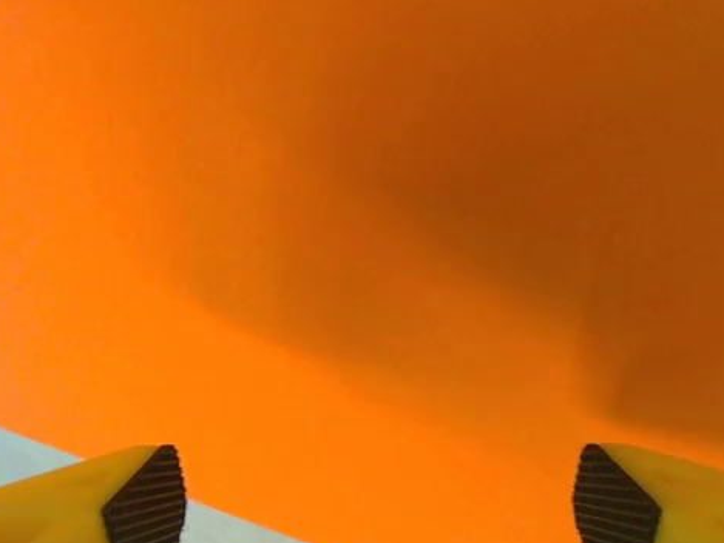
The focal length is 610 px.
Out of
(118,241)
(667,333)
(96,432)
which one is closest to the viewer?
(667,333)

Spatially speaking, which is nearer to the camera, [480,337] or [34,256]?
[480,337]

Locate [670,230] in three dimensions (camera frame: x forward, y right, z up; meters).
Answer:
(0.088, 0.046, 0.006)

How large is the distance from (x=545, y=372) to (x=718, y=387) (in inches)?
1.05

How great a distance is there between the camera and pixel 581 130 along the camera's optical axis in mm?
86

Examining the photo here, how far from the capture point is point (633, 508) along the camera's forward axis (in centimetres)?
7.9

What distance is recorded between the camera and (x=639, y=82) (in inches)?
3.20

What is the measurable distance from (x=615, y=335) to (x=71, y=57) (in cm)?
10.2

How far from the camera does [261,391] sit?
0.122 meters

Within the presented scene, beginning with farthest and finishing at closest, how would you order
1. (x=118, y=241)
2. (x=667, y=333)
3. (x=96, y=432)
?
(x=96, y=432)
(x=118, y=241)
(x=667, y=333)

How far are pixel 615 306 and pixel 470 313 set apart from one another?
0.075 ft

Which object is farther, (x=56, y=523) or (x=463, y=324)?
(x=463, y=324)

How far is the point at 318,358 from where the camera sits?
0.115m

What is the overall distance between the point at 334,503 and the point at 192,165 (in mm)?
75

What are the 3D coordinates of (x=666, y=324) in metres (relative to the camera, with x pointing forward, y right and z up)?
(0.094, 0.048, -0.008)

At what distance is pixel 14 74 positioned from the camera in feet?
0.351

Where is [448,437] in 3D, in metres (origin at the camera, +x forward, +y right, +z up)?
(0.114, 0.016, -0.031)

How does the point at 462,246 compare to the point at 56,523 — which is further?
the point at 462,246

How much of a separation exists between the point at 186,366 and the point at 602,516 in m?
0.081

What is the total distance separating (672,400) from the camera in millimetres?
99

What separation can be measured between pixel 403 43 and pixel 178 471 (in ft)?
0.250

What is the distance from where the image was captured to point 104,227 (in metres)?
0.116

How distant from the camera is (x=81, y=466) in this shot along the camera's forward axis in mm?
84
